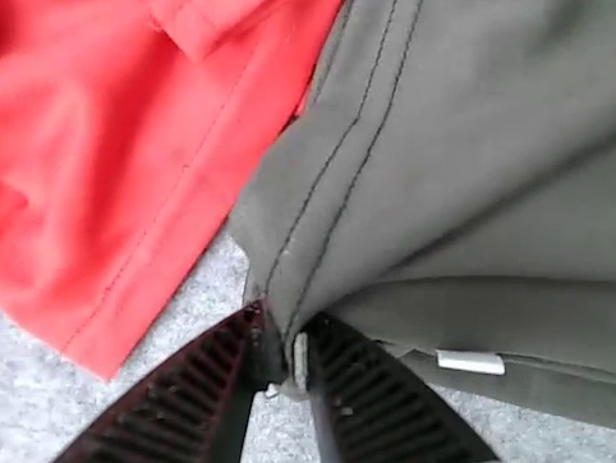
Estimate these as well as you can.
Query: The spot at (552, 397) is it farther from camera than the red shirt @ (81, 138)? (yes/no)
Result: yes
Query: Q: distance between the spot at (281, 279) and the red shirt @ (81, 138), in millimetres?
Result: The distance is about 62 millimetres.
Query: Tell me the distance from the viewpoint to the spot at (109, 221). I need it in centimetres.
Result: That's 16.5 centimetres.
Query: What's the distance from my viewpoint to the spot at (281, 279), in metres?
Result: Approximately 0.135 metres.
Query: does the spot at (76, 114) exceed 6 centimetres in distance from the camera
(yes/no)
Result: yes
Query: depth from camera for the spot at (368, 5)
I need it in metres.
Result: I'd say 0.144 metres.
